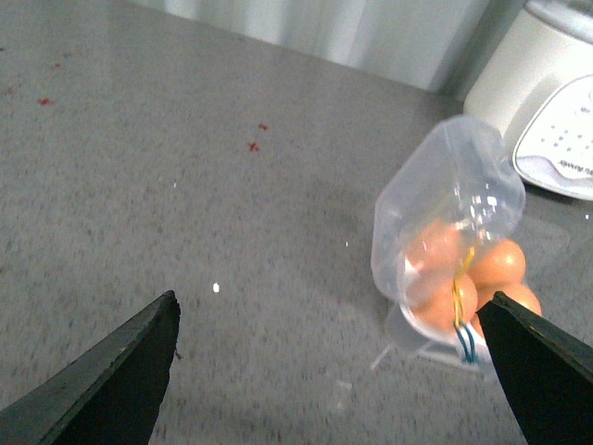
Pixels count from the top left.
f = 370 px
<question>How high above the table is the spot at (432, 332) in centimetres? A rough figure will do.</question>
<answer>3</answer>
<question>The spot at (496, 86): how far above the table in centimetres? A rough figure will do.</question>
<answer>9</answer>
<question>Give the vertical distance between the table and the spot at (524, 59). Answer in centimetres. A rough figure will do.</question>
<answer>13</answer>
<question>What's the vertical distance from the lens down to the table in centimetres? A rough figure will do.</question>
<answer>21</answer>
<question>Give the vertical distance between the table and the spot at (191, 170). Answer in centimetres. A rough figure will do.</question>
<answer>0</answer>
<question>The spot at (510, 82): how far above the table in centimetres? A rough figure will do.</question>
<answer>10</answer>
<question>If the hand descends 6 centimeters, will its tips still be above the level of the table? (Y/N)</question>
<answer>Y</answer>
